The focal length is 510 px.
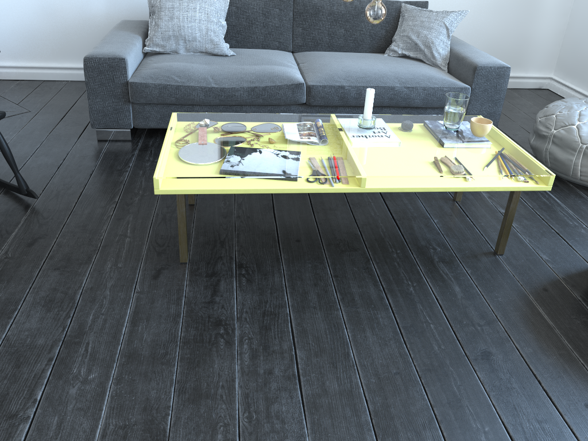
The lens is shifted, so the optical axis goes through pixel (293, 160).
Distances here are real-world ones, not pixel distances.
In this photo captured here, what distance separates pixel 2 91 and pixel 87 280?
233 centimetres

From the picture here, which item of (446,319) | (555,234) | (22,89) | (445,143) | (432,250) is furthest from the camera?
(445,143)

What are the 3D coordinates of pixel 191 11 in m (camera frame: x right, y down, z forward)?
(-0.61, -0.89, 3.03)

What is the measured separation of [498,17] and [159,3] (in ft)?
8.47

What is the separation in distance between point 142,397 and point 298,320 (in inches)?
20.6

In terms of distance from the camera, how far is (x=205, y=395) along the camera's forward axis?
1.36m

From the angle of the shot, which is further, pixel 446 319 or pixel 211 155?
pixel 211 155

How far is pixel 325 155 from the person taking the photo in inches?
460

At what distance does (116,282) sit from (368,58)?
216 cm

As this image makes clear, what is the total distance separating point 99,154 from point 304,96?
1.14 m

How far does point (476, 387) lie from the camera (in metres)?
1.44

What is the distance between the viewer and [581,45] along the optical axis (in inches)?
152

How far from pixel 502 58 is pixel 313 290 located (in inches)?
122

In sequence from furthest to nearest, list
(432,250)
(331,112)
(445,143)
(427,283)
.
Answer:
(445,143)
(331,112)
(432,250)
(427,283)

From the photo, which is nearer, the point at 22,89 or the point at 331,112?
the point at 331,112

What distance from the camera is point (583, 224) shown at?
2285 mm

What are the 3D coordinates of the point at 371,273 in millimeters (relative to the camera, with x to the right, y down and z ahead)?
(291, 421, 1889)

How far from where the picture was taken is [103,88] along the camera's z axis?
8.80 feet

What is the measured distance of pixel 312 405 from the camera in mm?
1360

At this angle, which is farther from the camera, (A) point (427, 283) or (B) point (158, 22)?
(B) point (158, 22)

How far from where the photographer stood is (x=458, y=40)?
3441 millimetres

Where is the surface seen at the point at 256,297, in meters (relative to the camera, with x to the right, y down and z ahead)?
(-0.13, 0.47, 1.73)

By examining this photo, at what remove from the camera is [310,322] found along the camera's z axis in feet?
5.38
